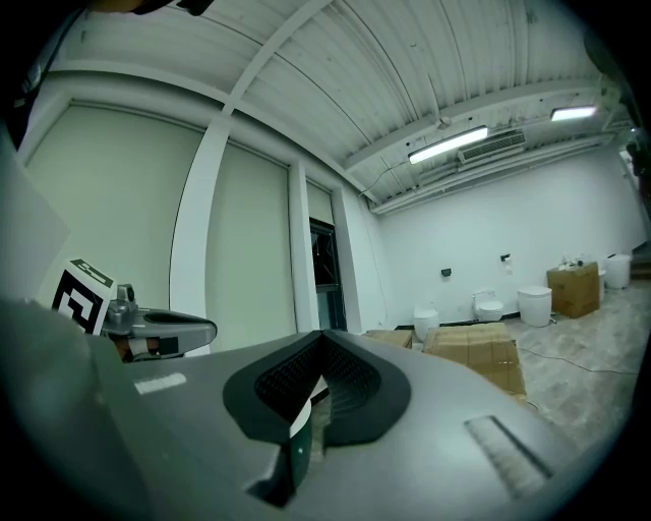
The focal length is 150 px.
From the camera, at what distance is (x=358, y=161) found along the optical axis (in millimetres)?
1876

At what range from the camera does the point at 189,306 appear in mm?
668

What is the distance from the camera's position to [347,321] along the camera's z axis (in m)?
1.918

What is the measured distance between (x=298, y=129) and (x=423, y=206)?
2.481 metres

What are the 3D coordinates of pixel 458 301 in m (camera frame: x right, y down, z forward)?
(2.229, 0.732, 2.040)

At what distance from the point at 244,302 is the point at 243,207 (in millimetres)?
800

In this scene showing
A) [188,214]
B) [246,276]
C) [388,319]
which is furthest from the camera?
[388,319]

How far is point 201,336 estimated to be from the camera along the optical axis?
136mm

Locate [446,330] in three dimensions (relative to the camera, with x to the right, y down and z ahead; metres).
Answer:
(0.795, 0.474, 0.798)

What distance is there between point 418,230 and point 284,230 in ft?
7.986

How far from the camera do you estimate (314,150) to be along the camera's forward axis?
164.5 cm

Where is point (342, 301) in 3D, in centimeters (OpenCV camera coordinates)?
(23.9, 58.7, 200.5)

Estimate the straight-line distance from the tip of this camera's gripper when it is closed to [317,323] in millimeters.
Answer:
1301

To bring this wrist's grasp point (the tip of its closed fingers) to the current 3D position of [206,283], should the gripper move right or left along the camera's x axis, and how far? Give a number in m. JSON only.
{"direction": "left", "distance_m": 0.796}

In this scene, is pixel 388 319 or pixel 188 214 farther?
pixel 388 319

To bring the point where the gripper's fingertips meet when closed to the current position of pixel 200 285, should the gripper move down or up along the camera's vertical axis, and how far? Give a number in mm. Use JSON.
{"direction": "down", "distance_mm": 106}

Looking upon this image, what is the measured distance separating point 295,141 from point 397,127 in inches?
50.53

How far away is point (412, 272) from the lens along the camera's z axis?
2.614 meters

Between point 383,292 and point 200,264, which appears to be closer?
point 200,264

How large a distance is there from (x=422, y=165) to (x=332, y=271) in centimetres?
230.1

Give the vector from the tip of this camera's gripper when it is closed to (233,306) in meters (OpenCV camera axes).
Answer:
(-0.652, 0.302, 0.889)

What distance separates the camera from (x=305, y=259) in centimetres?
137.3

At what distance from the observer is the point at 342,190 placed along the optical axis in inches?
86.85

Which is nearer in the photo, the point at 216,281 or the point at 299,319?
the point at 216,281

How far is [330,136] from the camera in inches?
64.79

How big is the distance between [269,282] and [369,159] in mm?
1953

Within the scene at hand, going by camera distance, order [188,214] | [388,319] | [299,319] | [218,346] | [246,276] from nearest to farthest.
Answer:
[188,214] < [218,346] < [246,276] < [299,319] < [388,319]
